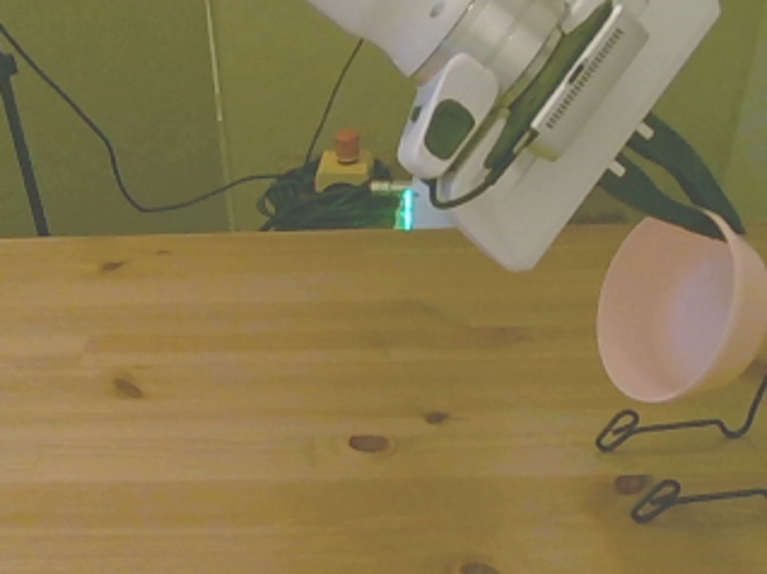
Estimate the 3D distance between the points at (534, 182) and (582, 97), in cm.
5.5
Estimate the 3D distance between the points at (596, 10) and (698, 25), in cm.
6.0
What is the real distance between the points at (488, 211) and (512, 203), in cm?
1.5
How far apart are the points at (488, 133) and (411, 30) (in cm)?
7.2
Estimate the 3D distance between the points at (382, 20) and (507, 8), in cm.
6.8
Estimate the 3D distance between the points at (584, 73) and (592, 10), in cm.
3.4
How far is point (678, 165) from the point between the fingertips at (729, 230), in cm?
5.8
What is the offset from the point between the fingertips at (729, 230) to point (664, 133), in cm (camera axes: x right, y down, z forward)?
-4.9, -5.5, -2.5
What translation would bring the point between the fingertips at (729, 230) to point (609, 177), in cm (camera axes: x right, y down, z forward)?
-8.1, -3.0, -2.3
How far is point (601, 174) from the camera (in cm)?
56.4
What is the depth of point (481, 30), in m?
0.512
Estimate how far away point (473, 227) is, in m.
0.553
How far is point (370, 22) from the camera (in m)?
0.527
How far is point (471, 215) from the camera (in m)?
0.550
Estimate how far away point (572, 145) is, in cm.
55.3
